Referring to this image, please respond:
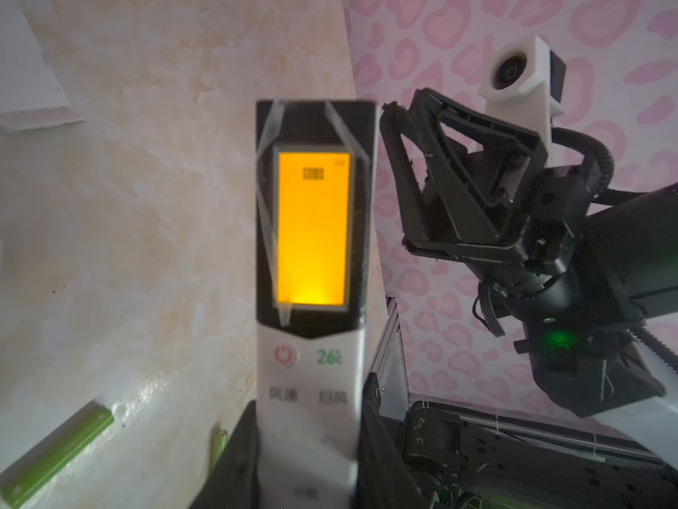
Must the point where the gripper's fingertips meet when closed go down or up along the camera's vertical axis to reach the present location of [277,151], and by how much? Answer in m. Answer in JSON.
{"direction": "up", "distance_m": 0.073}

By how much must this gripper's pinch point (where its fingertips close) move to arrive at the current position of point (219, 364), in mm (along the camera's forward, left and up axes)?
(123, 83, -31)

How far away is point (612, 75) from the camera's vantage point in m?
0.472

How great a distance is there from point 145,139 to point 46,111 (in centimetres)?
5.0

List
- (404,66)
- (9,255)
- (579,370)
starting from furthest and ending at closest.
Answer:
1. (404,66)
2. (579,370)
3. (9,255)

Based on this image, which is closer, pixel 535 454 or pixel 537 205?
pixel 537 205

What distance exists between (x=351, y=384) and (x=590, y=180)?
0.176 m

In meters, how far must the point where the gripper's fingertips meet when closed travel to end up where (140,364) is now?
0.129

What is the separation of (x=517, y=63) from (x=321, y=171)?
0.211 meters

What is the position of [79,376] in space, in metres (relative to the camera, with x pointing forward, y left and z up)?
(0.131, 0.134, -0.059)

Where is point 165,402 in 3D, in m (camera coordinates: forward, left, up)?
(0.174, 0.114, -0.091)

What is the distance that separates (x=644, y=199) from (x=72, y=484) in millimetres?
348

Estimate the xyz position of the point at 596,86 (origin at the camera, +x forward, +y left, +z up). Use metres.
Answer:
(0.482, -0.387, 0.239)

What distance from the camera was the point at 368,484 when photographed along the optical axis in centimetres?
7.1

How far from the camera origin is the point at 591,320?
0.714 feet

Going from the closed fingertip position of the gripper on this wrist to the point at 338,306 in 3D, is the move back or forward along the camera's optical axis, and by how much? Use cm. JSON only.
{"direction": "back", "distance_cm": 2.4}

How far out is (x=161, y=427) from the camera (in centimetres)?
17.0

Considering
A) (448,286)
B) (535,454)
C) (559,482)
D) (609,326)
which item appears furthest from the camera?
(448,286)

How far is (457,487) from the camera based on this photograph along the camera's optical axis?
1.270 feet

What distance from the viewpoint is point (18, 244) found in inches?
4.42

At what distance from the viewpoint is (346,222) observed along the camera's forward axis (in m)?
0.067

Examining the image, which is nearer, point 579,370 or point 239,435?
point 239,435

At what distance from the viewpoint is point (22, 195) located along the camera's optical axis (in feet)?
0.373

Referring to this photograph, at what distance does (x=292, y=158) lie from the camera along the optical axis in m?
0.064

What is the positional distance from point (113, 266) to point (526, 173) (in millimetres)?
236

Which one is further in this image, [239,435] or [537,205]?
[537,205]
